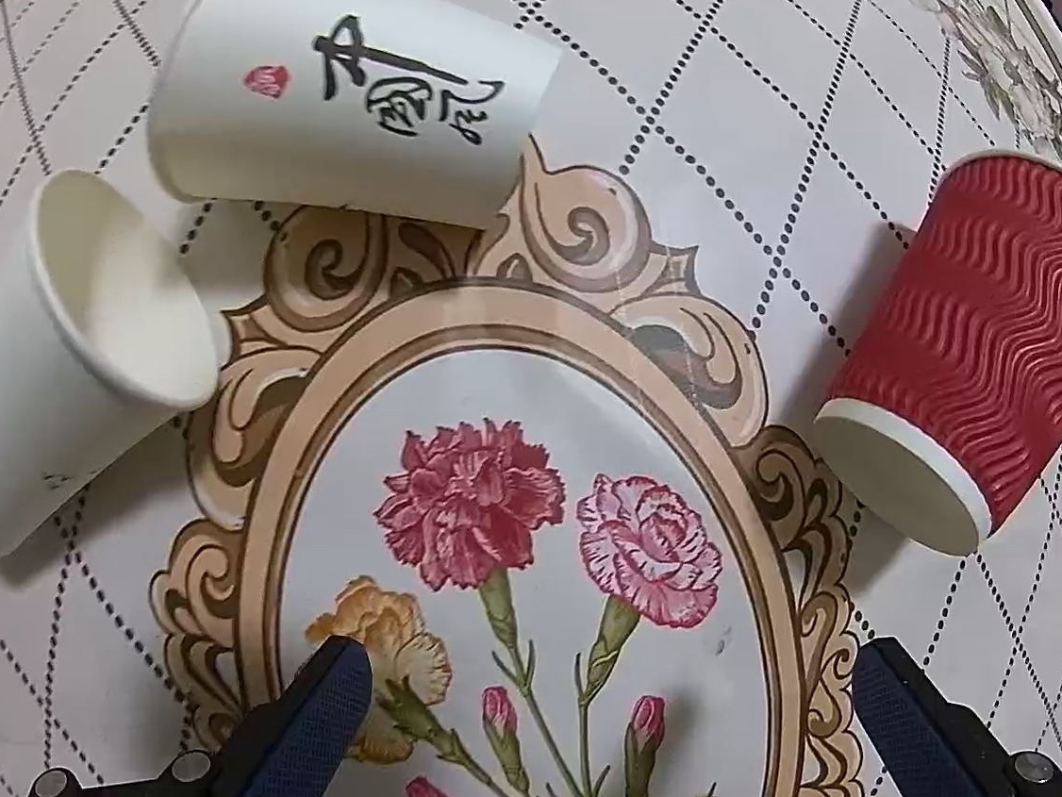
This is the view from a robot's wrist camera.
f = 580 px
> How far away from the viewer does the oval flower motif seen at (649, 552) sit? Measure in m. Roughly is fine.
around 0.16 meters
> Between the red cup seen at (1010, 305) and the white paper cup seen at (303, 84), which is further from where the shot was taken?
the red cup
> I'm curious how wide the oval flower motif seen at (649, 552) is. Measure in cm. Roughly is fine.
around 3 centimeters
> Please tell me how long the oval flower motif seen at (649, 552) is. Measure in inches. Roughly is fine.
around 2 inches
